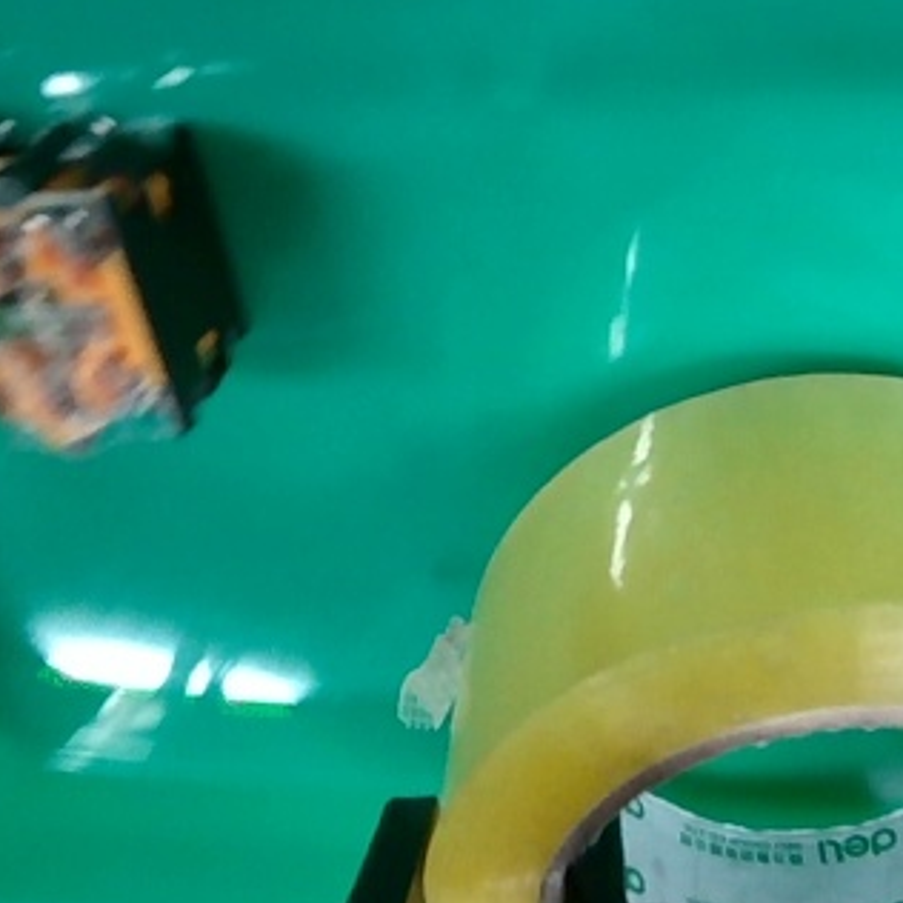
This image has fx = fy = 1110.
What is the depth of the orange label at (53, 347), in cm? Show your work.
Physical size ~ 3.0 cm
Edge pixels: (7, 210), (85, 443)
Size in pixels = sqrt((85 - 7)**2 + (443 - 210)**2) = 246 px
Distance from the camera = focal length * physical size / size in pixels = 1110 * 3.0 / 246 = 13.5 cm
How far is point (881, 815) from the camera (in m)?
0.184
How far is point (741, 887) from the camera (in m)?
0.177
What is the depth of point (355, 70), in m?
0.139
